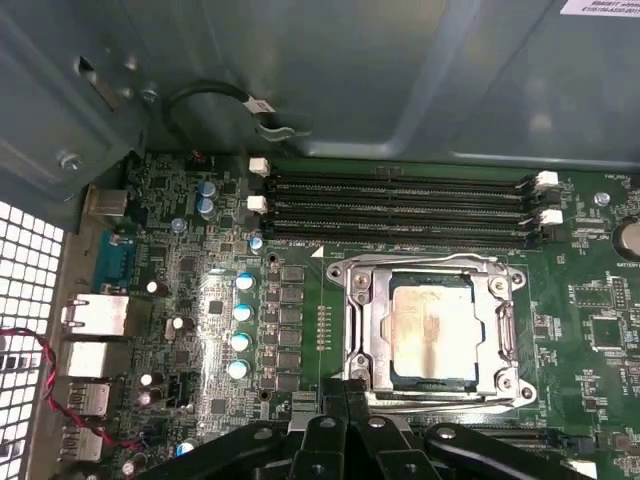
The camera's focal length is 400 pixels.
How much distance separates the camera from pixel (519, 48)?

13.6 cm

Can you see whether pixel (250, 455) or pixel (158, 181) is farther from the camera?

pixel (158, 181)

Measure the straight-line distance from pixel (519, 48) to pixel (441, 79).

2.8 cm

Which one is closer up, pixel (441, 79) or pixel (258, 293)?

pixel (441, 79)

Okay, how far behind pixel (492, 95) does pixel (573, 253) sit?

4.7 cm

